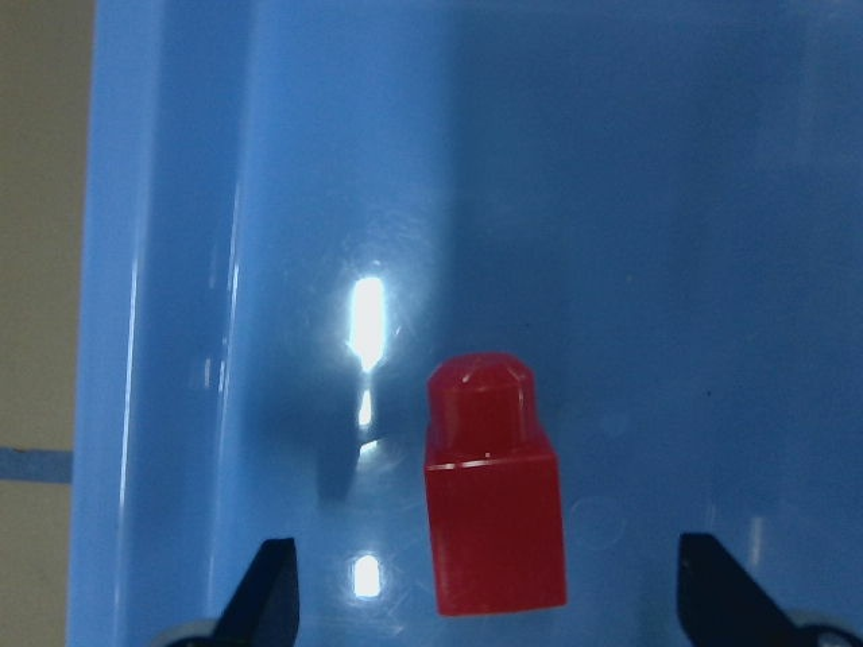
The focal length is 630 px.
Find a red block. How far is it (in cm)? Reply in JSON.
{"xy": [492, 484], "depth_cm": 14.4}
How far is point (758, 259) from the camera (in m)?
0.164
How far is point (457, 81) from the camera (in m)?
0.158
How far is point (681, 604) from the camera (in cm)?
14.5
